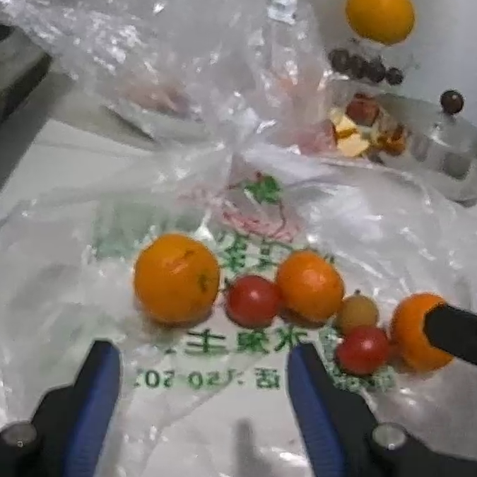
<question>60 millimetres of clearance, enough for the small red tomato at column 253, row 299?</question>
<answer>Yes</answer>
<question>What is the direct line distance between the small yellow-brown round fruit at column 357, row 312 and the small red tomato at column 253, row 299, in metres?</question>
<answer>0.061 metres</answer>
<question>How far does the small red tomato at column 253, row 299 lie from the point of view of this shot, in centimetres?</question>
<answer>22.4 centimetres</answer>
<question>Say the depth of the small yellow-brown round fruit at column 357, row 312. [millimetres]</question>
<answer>228 millimetres</answer>
